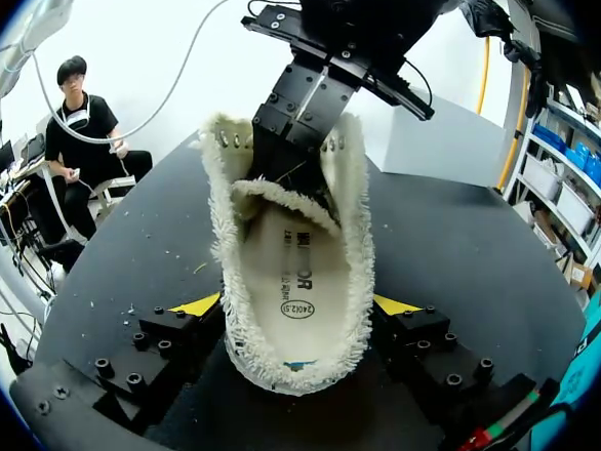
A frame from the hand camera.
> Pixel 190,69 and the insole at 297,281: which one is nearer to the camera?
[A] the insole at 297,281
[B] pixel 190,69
A
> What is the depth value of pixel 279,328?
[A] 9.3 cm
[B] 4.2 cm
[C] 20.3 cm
A
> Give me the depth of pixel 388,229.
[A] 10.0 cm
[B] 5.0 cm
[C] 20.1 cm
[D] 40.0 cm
C
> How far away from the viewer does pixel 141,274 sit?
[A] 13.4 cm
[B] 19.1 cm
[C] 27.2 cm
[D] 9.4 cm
A
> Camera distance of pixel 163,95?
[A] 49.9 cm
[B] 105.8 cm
B
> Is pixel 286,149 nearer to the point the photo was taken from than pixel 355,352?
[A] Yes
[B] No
B
